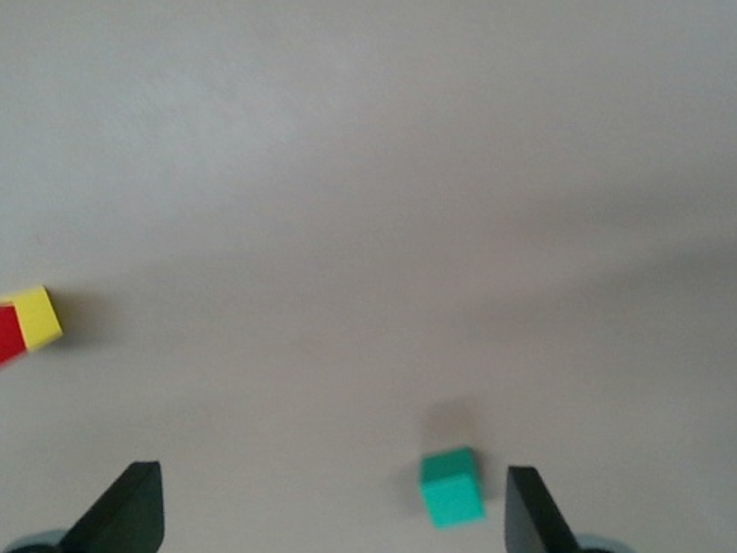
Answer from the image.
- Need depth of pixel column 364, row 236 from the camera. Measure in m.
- It's about 0.532 m away.
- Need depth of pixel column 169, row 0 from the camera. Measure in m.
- It's 0.498 m away.
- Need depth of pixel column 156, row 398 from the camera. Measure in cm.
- The camera is 60.5 cm from pixel column 156, row 398.
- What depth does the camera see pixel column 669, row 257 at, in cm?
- Approximately 50.3 cm.
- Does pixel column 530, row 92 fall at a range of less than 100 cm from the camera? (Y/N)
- Y
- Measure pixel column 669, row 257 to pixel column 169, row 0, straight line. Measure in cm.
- Roughly 48.7 cm in a straight line.
